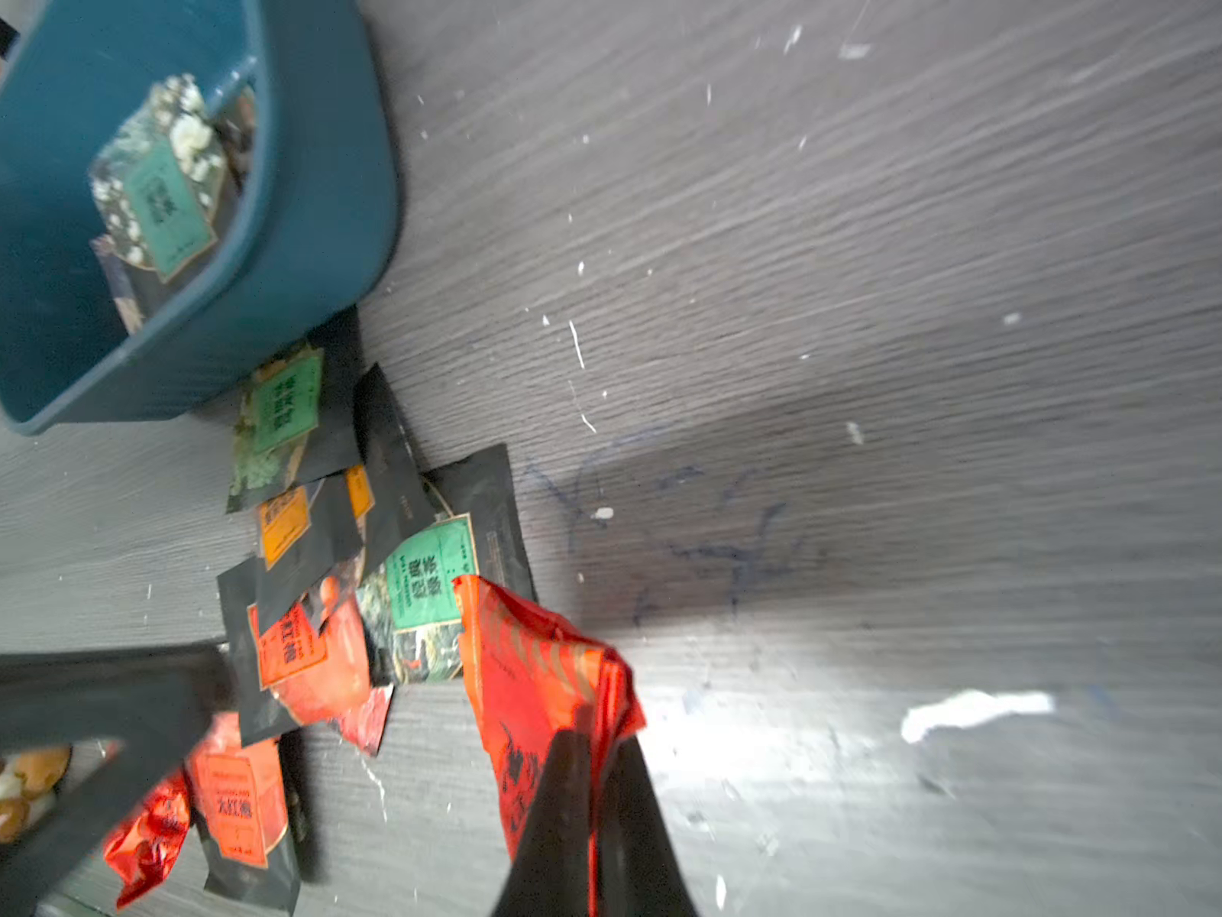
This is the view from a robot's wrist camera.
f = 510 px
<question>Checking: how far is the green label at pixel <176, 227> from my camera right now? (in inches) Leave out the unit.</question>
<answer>8.9</answer>
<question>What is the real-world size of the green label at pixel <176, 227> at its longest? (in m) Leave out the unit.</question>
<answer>0.049</answer>
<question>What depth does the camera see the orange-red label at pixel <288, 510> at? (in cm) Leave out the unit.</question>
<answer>22.9</answer>
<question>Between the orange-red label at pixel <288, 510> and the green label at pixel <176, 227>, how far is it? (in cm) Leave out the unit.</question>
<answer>12.7</answer>
